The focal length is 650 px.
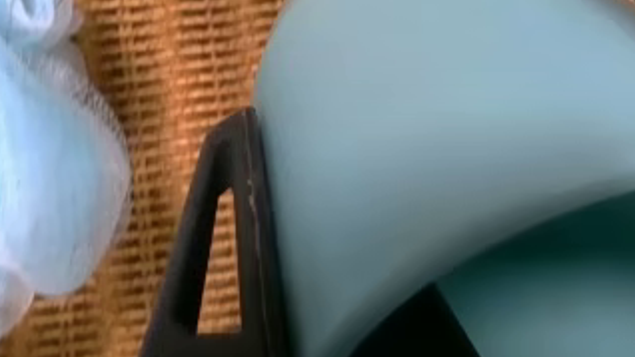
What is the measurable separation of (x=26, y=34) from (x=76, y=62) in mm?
17

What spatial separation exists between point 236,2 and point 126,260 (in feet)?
0.318

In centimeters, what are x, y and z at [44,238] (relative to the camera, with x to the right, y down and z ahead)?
(-5.5, 1.2, 12.4)

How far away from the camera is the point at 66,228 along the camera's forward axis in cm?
12.6

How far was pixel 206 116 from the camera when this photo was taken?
22.0cm

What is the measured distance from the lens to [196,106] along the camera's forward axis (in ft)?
0.716

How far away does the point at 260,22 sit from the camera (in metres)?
0.225

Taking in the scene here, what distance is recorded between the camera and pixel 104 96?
20.7 cm

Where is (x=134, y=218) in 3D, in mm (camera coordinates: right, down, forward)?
(-61, 13, 210)

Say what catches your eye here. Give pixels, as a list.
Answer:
- mug [550, 96]

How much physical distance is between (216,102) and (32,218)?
0.108 metres

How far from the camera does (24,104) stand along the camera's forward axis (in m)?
0.118

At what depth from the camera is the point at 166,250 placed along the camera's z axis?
21.3 centimetres

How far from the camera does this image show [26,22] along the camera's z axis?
0.425 ft
